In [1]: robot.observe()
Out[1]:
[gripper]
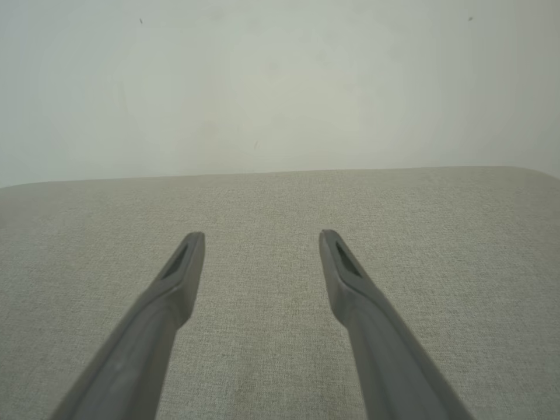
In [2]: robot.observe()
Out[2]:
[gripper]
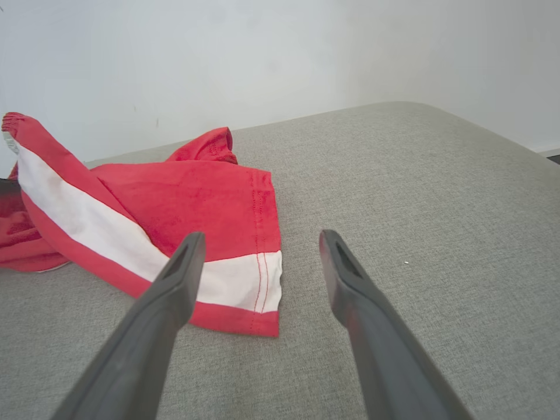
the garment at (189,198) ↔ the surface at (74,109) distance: 52 cm
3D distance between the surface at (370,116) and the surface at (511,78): 50 cm
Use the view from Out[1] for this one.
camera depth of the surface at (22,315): 24 cm
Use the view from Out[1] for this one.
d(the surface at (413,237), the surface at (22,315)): 38 cm
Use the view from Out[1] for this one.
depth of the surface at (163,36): 55 cm
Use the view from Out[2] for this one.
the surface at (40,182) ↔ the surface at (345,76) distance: 58 cm
